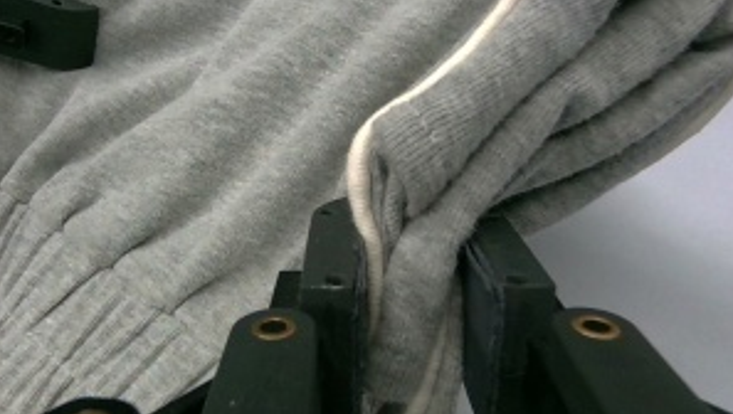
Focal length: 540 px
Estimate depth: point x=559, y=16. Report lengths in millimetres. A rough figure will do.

87 mm

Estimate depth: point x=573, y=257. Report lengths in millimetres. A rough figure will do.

179 mm

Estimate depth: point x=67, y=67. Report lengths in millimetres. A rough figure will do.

171 mm

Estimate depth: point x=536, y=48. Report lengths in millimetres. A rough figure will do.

87 mm

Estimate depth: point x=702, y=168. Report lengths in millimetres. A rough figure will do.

183 mm

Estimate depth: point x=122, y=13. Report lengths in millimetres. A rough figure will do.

173 mm

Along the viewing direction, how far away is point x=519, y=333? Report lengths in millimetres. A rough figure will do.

77 mm

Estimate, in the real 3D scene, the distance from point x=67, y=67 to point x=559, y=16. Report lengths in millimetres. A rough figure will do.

154 mm

